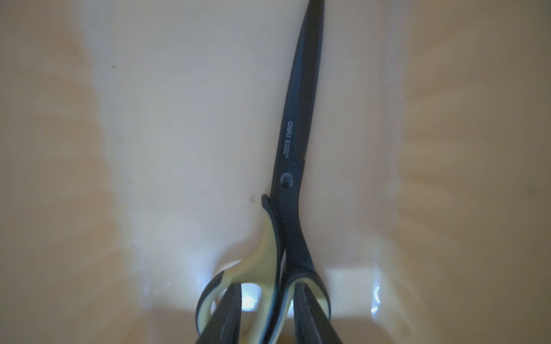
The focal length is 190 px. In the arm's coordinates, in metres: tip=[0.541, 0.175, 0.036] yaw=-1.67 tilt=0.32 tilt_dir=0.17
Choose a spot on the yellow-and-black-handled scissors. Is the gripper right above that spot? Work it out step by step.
Yellow-and-black-handled scissors: pixel (259, 269)
Where the gripper would land: (270, 284)
Gap right in the image ≈ -0.006 m
Gap up in the image ≈ 0.008 m
Image right, in the arm's axes = (cos(yaw), sin(yaw)) = (cos(-1.67), sin(-1.67)) = (-0.099, -0.995)
Image up, in the arm's axes = (-sin(yaw), cos(yaw)) = (0.995, -0.099)
Move = gap right × image right + gap up × image up = -0.006 × (-0.099, -0.995) + 0.008 × (0.995, -0.099) = (0.009, 0.005) m
Goal = tip + move = (0.541, 0.175) + (0.009, 0.005) = (0.550, 0.180) m
Distance to move = √(0.009² + 0.005²) = 0.010 m
Lined up (within 0.02 m)? 0.010 < 0.02, so yes
